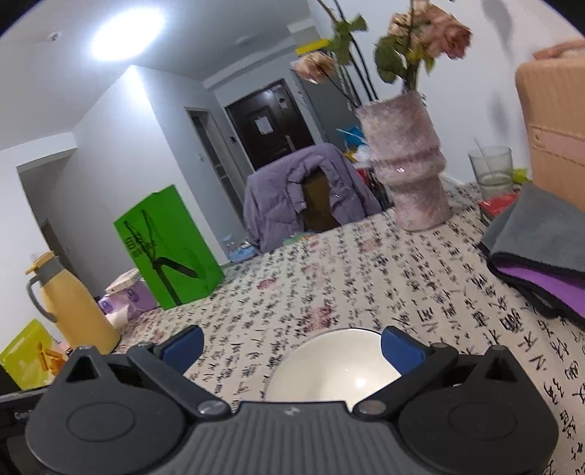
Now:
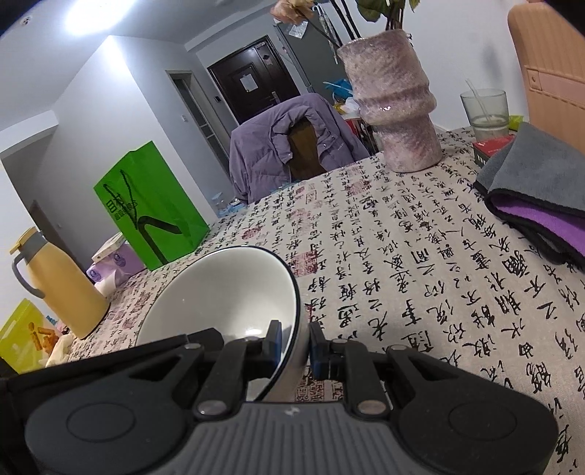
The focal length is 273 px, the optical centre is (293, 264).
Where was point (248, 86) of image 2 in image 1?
[263, 128]
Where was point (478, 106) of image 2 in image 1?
[485, 165]
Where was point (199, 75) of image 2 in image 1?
[216, 114]
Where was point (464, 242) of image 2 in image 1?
[466, 301]
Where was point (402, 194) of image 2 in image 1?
[410, 253]
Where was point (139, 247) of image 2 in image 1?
[154, 285]
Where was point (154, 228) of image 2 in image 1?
[171, 269]
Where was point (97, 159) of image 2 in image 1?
[112, 189]
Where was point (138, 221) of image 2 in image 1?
[155, 261]
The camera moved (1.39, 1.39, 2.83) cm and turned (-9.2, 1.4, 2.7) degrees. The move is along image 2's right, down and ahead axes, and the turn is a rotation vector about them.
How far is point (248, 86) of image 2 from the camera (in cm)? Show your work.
Same point in image 1: (263, 128)
Lens distortion: too large to triangulate
Estimated depth: about 395.6 cm
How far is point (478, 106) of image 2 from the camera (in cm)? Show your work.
Same point in image 1: (485, 165)
Lens distortion: too large to triangulate
Estimated depth: about 31.4 cm
